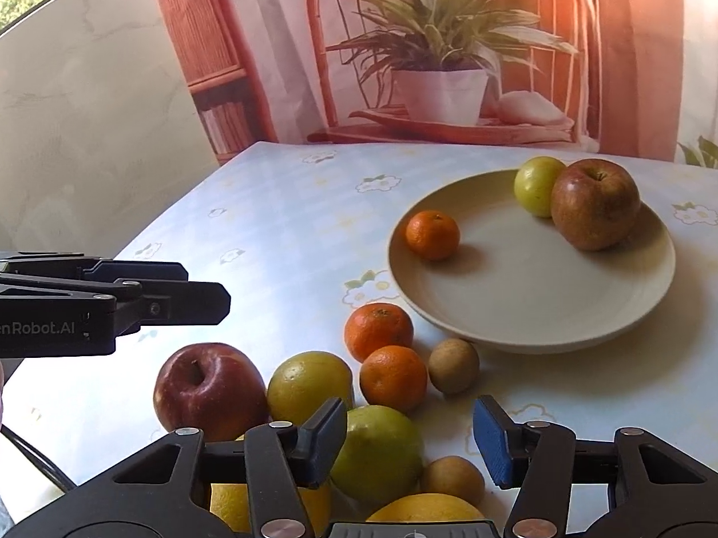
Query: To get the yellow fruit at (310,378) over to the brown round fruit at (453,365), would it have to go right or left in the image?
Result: Right
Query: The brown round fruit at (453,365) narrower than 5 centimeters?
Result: Yes
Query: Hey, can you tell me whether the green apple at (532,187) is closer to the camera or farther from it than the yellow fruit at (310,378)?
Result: Farther
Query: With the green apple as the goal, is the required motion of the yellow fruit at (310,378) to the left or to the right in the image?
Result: Right
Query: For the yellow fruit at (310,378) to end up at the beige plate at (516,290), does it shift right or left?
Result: Right
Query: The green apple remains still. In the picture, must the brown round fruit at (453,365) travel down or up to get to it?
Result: Up
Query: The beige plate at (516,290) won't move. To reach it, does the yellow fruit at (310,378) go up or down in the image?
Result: Up
